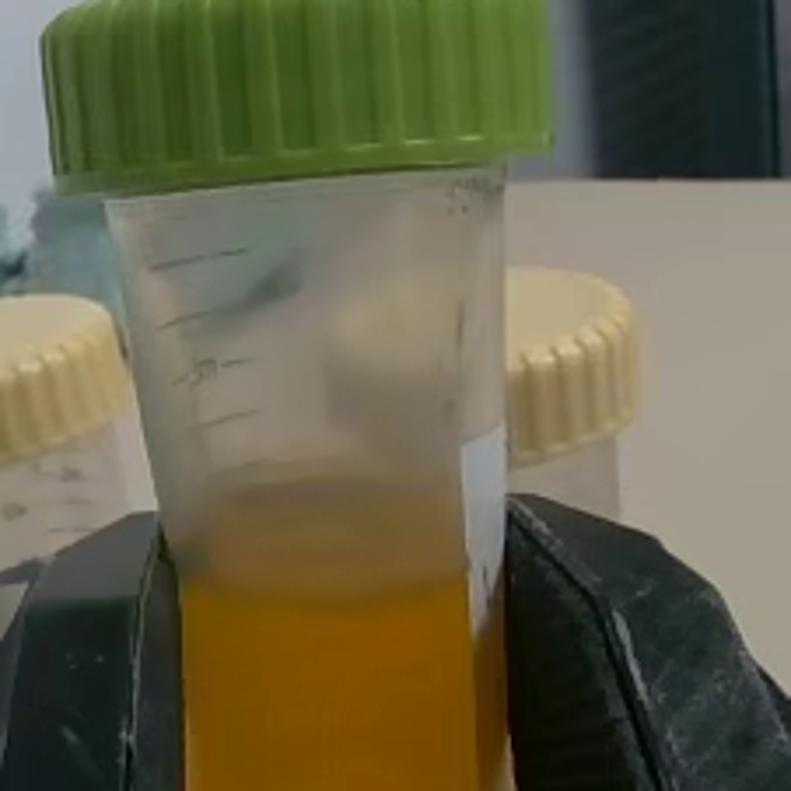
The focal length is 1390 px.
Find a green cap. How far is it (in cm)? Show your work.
Location: (369, 61)
Endpoints: (48, 95), (546, 50)
Span in the image = √((546 − 48)² + (95 − 50)²) = 500 px
Actual span ≈ 3.0 cm
Depth = focal length × actual span ÷ span in the image = 1390 × 3.0 ÷ 500 = 8.3 cm
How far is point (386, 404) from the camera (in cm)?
8.4
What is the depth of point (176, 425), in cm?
8.9
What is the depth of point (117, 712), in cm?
7.3
